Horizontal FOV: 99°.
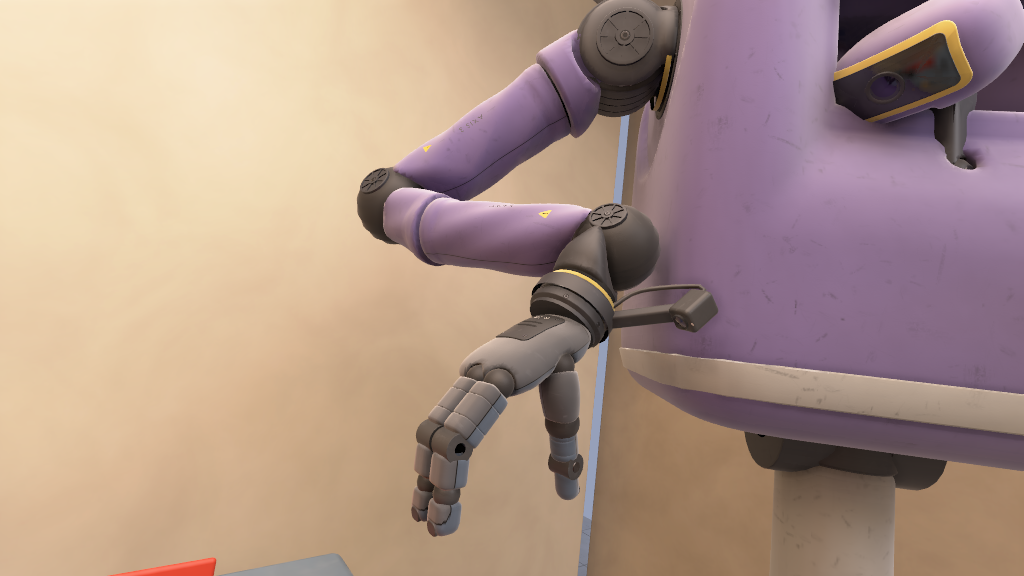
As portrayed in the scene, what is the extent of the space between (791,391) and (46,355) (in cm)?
120.9

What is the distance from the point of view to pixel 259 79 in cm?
106.6

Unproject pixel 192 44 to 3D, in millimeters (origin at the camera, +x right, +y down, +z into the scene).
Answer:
(-717, -547, 986)

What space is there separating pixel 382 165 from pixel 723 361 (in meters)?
1.145

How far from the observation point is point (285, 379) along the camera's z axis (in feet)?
3.578

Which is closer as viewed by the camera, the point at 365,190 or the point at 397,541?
the point at 365,190

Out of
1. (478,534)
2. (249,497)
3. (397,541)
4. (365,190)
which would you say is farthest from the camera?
(478,534)

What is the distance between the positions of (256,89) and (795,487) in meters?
1.288

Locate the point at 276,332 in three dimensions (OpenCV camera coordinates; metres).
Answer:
(-0.579, 0.109, 1.080)

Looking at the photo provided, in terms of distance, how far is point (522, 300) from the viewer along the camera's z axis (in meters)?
1.559

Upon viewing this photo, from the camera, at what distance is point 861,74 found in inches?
13.22

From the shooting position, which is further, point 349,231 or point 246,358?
point 349,231

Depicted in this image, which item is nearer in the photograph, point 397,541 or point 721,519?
point 397,541

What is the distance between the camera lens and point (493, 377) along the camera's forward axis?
0.250 m

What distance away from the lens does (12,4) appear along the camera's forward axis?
0.820 metres

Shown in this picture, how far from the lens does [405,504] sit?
1.278 m

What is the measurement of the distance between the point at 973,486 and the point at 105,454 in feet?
6.353

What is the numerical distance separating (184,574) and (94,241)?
35.92 inches

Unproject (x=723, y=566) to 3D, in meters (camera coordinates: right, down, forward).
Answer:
(0.700, 0.922, 1.454)

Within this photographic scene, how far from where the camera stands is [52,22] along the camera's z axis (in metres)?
0.852

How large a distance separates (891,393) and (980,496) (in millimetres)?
1208

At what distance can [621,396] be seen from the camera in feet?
6.162

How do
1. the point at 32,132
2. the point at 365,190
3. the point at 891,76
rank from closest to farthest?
the point at 891,76
the point at 365,190
the point at 32,132
